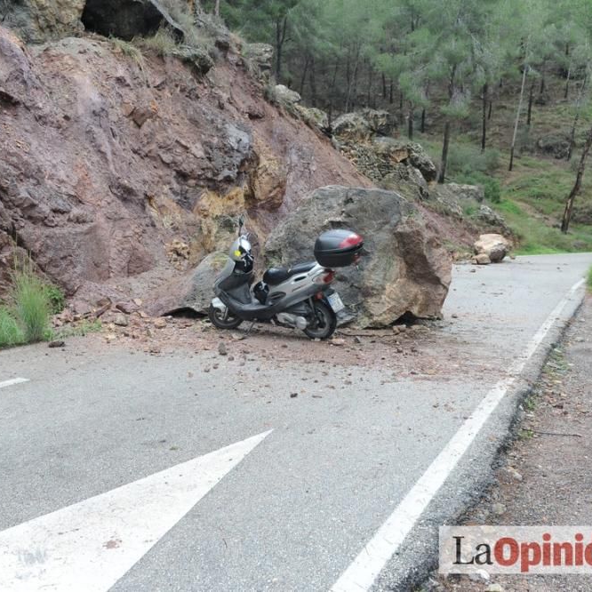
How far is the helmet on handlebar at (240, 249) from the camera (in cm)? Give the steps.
Endpoints: (242, 234), (241, 260)
True span ≈ 34.4 cm
Apparent span = √((242 - 241)² + (260 - 234)²) = 26 px
Focal length ≈ 590 px
Distance from the camera = focal length × true span / apparent span = 590 × 34.4 / 26 = 780.6 cm
